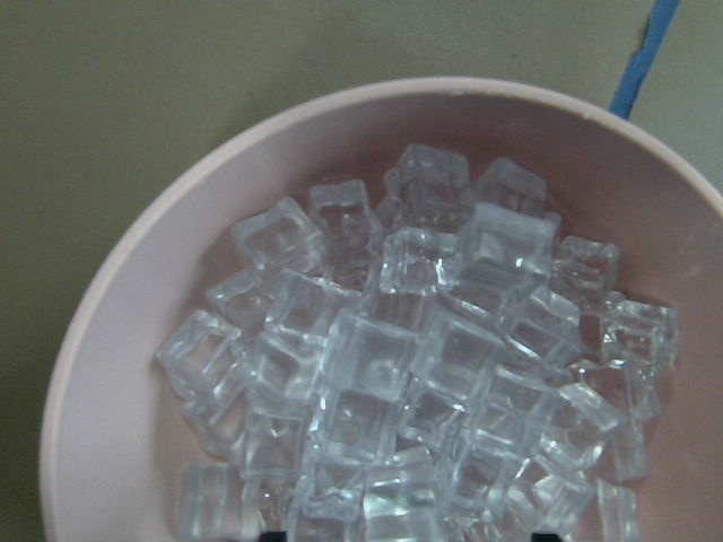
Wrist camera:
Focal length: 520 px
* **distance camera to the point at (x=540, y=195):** 17.1 cm.
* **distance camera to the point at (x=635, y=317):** 17.7 cm.
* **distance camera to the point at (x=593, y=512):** 18.1 cm.
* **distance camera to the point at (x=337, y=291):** 17.3 cm.
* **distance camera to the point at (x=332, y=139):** 14.1 cm.
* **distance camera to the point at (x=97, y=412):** 14.1 cm.
